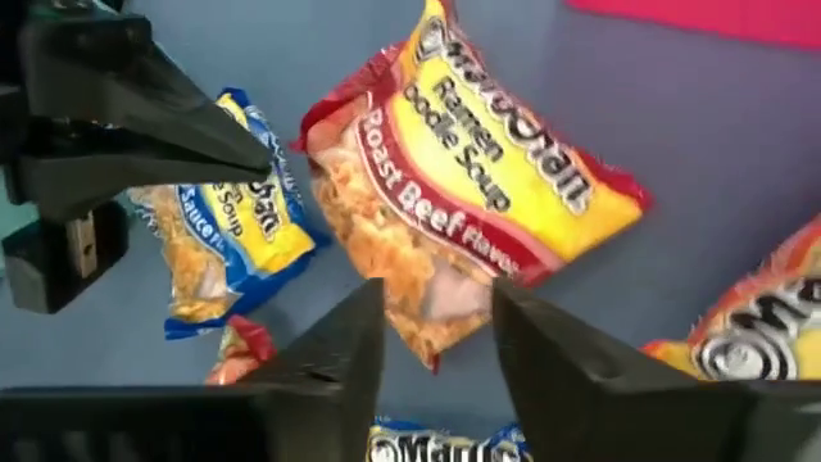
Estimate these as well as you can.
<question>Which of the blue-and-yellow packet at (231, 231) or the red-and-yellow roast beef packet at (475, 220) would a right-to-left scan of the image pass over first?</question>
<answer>the red-and-yellow roast beef packet</answer>
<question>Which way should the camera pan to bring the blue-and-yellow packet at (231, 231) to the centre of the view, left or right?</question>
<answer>left</answer>
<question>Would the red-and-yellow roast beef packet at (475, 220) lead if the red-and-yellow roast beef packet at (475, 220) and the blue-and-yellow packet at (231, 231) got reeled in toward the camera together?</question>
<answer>yes</answer>
